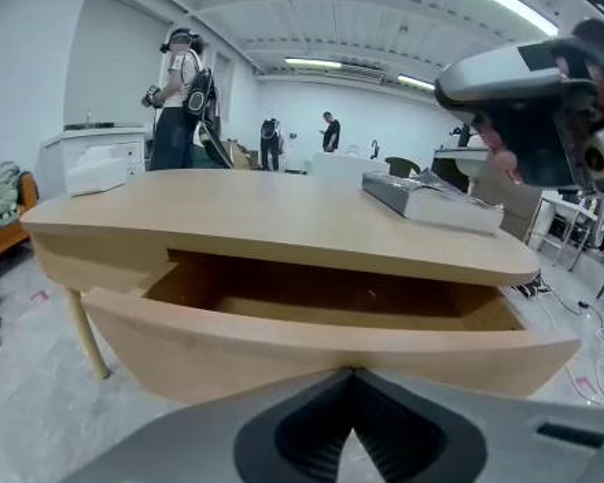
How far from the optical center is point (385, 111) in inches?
172.46

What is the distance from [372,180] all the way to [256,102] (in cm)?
598.8

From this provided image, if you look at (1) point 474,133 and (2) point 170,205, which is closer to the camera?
(2) point 170,205

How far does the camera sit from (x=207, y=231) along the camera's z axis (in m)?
0.163

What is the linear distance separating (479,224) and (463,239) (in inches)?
3.92

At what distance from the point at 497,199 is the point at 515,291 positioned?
0.624 m

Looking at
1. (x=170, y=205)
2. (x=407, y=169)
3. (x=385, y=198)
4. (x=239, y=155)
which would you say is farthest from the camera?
(x=239, y=155)

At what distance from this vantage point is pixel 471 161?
963 millimetres

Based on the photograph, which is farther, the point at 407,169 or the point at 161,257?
the point at 407,169

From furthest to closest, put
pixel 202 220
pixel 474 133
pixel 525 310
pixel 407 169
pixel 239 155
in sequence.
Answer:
1. pixel 239 155
2. pixel 407 169
3. pixel 474 133
4. pixel 525 310
5. pixel 202 220

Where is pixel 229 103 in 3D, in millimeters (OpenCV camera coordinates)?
(-1656, -2976, 4219)

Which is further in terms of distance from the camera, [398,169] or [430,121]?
[430,121]

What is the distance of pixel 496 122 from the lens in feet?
0.328

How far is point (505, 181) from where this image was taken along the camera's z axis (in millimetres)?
776

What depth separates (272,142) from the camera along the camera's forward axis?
15.312 feet

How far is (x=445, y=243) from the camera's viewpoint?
172 mm

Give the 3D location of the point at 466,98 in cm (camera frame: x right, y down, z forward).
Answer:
(10.7, -10.8, 10.4)

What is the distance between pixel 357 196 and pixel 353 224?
0.183 meters

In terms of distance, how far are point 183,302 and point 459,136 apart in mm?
1681

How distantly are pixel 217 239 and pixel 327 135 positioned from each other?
5.134m

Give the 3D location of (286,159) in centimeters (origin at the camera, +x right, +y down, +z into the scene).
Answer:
(-44.5, -208.5, 531.5)

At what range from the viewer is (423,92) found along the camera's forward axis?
157.64 inches

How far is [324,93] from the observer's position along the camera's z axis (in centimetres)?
459.0
